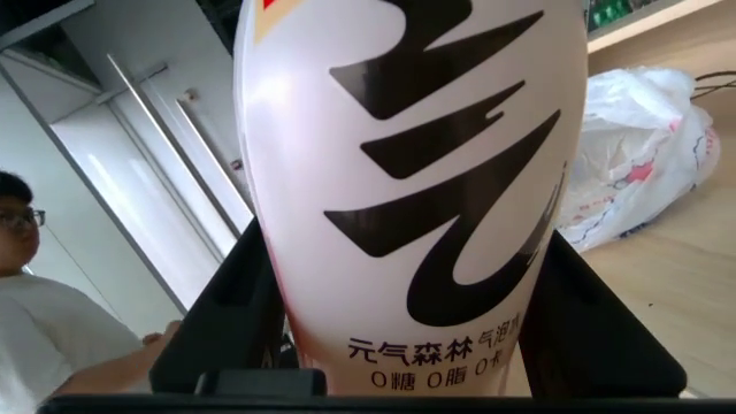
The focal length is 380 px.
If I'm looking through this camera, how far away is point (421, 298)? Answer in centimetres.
7 cm.

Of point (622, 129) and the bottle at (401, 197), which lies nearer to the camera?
The bottle at (401, 197) is the nearer one.

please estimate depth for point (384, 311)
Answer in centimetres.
7 cm from the camera.

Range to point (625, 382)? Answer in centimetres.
The camera is 6 cm from point (625, 382).

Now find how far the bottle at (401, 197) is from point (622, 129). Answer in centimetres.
I'd say 58 cm.

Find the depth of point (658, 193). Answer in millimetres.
It's 377 mm away.

